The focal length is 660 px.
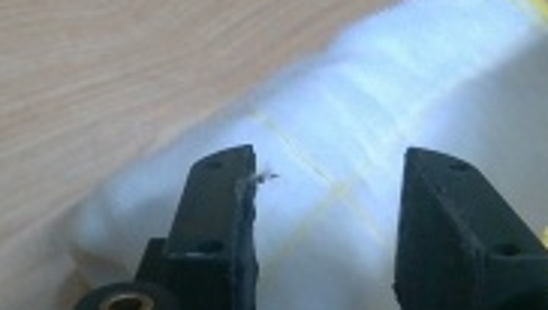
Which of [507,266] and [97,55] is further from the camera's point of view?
[97,55]

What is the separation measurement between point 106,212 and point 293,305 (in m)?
0.032

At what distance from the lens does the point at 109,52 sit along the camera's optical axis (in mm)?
161

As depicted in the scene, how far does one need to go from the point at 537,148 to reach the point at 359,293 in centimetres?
6.9

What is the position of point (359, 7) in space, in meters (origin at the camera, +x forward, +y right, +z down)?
(0.202, 0.026, -0.045)

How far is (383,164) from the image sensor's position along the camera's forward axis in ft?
0.380

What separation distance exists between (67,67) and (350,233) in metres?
0.086

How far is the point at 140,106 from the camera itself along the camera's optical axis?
154 mm

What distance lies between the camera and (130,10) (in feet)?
0.564

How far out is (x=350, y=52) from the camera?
0.479 feet

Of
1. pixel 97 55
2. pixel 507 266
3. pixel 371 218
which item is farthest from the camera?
pixel 97 55

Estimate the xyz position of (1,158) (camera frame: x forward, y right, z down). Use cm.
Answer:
(13.6, -5.7, 0.1)

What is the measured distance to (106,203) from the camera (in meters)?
0.102

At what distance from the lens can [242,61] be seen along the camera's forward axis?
17.3 cm

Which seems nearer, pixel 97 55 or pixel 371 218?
pixel 371 218

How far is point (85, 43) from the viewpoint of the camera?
0.528 feet

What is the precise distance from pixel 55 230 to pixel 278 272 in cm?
5.4
